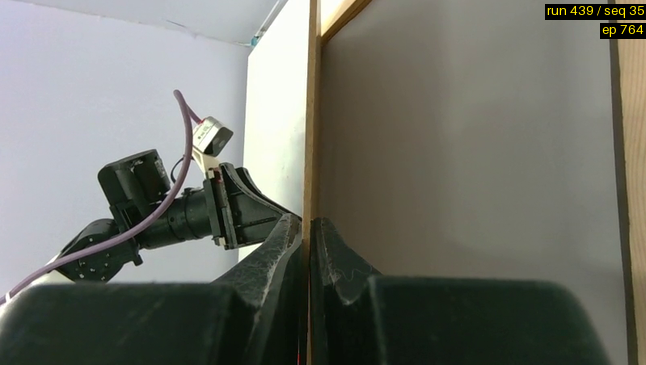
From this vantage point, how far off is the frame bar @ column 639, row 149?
14.7 cm

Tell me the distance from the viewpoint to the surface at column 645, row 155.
14.5 cm

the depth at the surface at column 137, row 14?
72.6 cm

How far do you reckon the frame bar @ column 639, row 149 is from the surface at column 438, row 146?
11.6 cm

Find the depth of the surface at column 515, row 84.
19.7 cm

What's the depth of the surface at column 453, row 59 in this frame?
24.5 cm

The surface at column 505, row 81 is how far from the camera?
20.4 cm

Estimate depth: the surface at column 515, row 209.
19.3 cm

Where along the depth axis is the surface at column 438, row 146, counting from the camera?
25.1 cm

